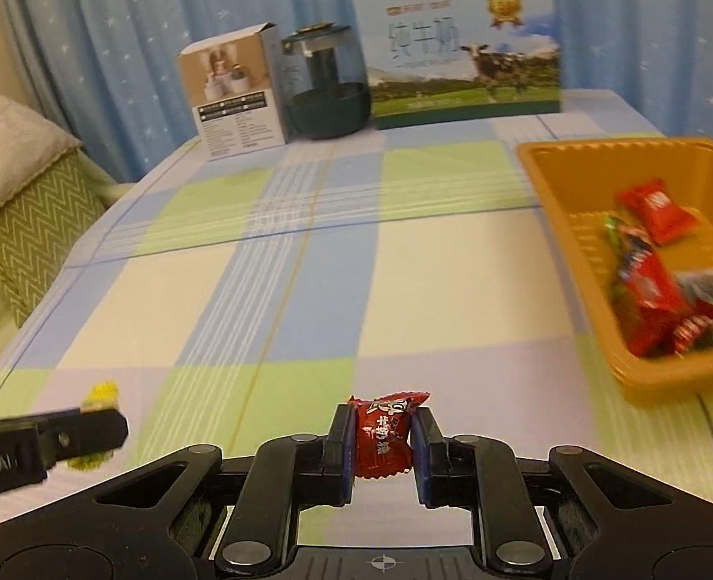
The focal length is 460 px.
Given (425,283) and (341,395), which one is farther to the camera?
(425,283)

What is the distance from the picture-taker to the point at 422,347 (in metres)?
0.311

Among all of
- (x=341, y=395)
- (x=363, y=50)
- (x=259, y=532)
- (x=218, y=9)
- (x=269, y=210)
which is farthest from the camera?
(x=218, y=9)

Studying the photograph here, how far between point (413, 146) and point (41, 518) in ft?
1.903

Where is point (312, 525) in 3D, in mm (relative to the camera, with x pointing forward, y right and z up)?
(224, -24, -122)

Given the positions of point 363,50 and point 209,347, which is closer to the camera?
point 209,347

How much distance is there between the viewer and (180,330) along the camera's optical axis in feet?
1.243

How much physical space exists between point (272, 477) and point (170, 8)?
3.950 feet

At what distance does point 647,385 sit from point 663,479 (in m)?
0.067

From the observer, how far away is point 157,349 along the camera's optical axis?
367 millimetres

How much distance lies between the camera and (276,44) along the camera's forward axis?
645 millimetres

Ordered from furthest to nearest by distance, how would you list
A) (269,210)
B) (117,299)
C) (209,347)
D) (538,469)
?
1. (269,210)
2. (117,299)
3. (209,347)
4. (538,469)

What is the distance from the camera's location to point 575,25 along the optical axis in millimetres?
659

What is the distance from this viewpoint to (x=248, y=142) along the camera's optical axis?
686 millimetres

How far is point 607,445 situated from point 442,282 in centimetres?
18.1

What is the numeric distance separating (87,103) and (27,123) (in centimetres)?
24.3

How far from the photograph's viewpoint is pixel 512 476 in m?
0.077

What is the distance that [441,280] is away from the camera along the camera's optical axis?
0.361 m

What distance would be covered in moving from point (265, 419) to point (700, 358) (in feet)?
0.824

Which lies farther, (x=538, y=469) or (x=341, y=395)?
(x=341, y=395)

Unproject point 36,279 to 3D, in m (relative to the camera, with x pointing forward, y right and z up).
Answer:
(1.059, -0.867, 0.035)

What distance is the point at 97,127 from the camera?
4.290 ft

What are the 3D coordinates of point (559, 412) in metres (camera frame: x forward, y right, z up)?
(0.245, 0.116, -0.069)
